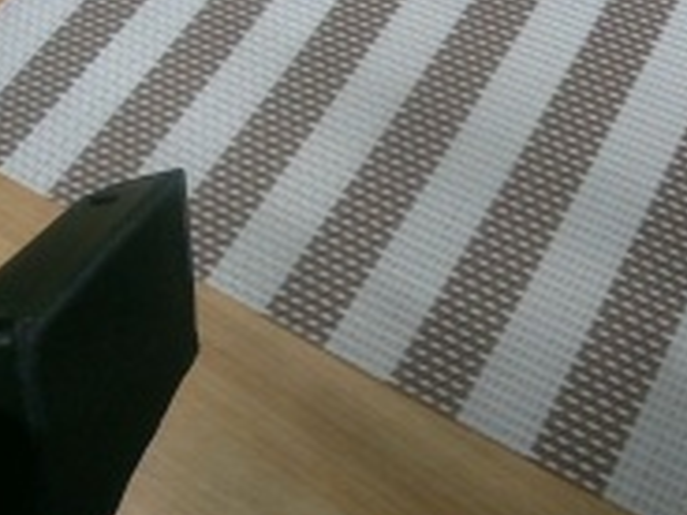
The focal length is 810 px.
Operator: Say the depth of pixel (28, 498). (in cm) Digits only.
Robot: 6.9
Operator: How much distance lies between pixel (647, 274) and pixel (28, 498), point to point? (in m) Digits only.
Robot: 0.090
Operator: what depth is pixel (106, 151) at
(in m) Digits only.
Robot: 0.145
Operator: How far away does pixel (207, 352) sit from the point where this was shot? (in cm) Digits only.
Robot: 12.8
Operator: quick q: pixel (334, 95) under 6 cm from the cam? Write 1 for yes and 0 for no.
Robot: 0
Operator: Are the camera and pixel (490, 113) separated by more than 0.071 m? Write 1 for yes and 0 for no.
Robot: 1
